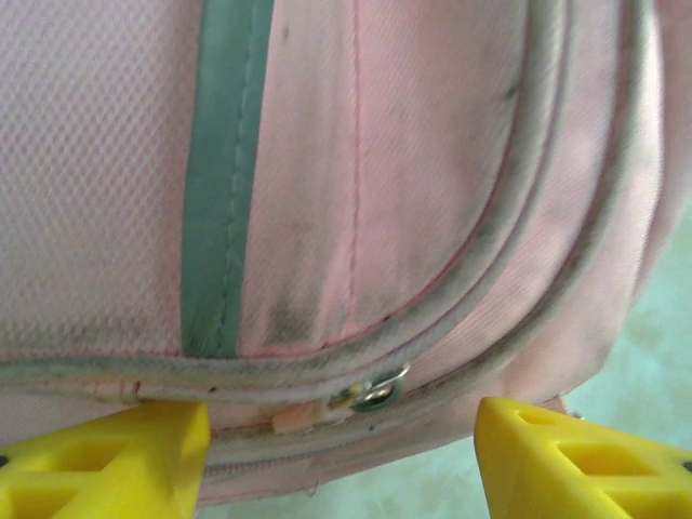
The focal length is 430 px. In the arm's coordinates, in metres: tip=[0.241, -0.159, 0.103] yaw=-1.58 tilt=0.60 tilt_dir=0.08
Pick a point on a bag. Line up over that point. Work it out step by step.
Bag: pixel (501, 134)
Where the gripper would land: (342, 418)
Error right in the image ≈ 0.033 m
Error up in the image ≈ 0.060 m
Image right, in the arm's axes = (cos(yaw), sin(yaw)) = (cos(-1.58), sin(-1.58)) = (-0.009, -1.000)
Image up, in the arm's axes = (-sin(yaw), cos(yaw)) = (1.000, -0.009)
Move = error right × image right + error up × image up = 0.033 × (-0.009, -1.000) + 0.060 × (1.000, -0.009) = (0.060, -0.034) m
New position = tip + move = (0.241, -0.159) + (0.060, -0.034) = (0.301, -0.193) m
Length of the move = √(0.060² + (-0.034)²) = 0.069 m
Lined up before the move (within 0.02 m)? 0.069 ≥ 0.02, so no
